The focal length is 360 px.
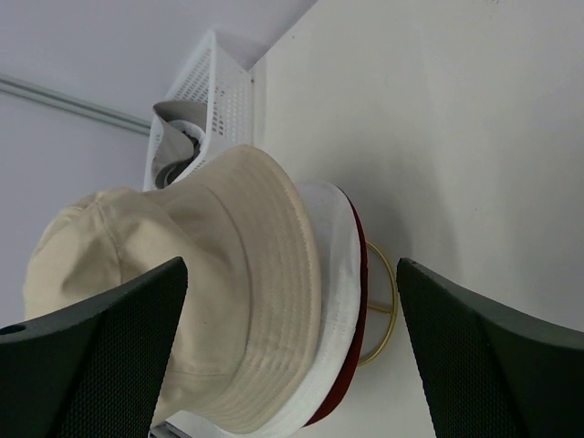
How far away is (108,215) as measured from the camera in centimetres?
21.2

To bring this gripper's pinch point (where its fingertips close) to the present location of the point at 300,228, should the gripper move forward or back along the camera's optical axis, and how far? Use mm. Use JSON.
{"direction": "forward", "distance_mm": 89}

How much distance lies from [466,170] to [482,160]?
0.015 meters

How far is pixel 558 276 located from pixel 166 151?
0.768 metres

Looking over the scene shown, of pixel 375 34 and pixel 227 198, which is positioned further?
pixel 375 34

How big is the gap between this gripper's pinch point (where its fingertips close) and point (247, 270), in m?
0.085

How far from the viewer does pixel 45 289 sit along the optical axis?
21.0 centimetres

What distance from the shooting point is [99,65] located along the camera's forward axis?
0.721 m

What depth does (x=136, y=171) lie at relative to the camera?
0.913 metres

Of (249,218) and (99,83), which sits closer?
(249,218)

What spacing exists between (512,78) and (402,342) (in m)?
0.253

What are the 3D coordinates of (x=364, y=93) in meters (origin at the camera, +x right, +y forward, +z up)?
(0.085, 0.441, 0.159)

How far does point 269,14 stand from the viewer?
0.601 m

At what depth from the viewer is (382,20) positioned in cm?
43.8

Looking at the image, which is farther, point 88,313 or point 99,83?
point 99,83

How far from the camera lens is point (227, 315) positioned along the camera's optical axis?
0.710 ft

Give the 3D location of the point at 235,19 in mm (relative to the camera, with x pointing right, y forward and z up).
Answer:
(-104, 612, 349)

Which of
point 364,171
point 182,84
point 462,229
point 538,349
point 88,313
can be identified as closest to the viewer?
point 538,349

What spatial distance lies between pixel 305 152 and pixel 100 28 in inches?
17.75

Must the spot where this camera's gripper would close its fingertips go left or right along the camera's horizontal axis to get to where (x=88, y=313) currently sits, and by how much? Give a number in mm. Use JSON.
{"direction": "left", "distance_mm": 50}

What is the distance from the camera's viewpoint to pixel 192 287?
206 millimetres

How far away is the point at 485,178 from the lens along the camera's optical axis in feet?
0.992

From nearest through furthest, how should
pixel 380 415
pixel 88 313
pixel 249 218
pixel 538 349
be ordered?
pixel 538 349 < pixel 88 313 < pixel 249 218 < pixel 380 415

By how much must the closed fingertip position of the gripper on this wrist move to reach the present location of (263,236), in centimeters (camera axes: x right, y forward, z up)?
(-2.0, 8.6, 0.7)

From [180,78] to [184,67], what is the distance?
0.031m

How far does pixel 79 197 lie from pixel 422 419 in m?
0.828

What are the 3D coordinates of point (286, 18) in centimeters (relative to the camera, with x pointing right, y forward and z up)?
(-1.6, 60.9, 34.9)
